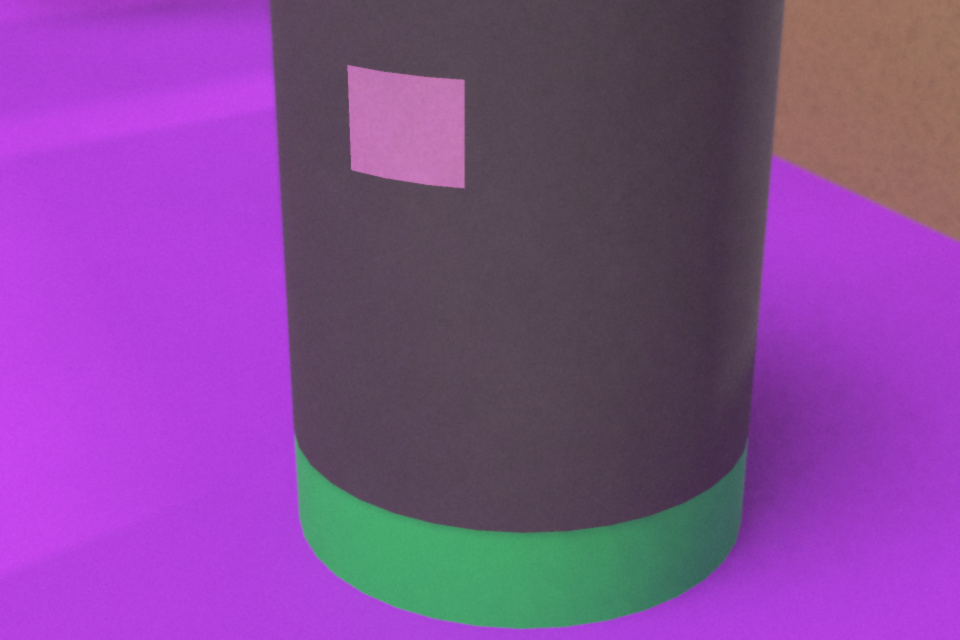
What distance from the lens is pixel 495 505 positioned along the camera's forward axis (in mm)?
189

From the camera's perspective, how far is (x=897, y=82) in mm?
342

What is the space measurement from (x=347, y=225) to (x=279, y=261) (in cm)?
14.0

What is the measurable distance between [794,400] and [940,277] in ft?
0.24

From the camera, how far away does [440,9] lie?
0.17 m

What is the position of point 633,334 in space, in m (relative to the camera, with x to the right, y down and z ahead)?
(0.019, 0.002, 0.182)

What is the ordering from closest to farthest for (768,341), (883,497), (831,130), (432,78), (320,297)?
(432,78)
(320,297)
(883,497)
(768,341)
(831,130)

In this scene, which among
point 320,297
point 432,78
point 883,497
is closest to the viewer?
point 432,78

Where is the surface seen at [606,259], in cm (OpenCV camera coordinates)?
(1.5, -0.7, 17.7)

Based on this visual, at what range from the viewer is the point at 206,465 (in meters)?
0.24

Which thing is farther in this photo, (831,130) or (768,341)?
(831,130)

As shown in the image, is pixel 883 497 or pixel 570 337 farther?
pixel 883 497

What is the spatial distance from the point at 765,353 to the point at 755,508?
2.27 inches

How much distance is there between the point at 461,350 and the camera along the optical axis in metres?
0.18

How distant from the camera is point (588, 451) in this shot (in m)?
0.19

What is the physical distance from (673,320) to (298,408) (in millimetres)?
57

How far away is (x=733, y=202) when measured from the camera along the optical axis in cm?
18.5

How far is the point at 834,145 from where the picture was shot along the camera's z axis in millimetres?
367

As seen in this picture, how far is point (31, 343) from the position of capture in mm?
281

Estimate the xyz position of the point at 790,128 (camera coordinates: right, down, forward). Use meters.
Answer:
(0.081, -0.050, 0.383)

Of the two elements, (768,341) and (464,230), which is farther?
(768,341)

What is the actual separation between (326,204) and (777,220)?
0.601 feet

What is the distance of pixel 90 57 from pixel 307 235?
1.080ft
